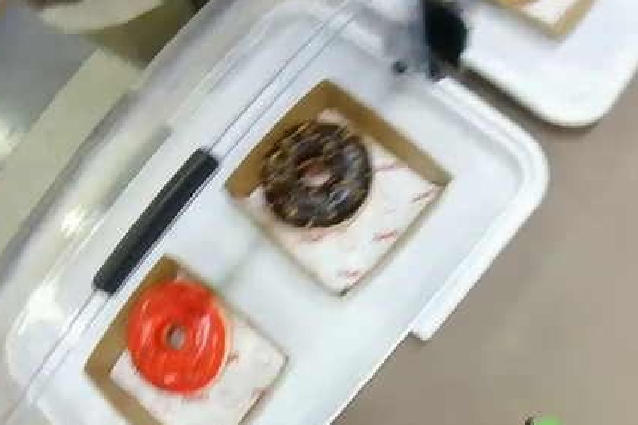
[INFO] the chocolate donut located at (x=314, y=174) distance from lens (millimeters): 440
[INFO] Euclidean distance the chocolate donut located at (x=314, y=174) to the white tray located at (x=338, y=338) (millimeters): 134
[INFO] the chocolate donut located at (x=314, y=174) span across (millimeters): 88
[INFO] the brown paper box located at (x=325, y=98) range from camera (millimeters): 450
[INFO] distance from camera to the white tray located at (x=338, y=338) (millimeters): 440
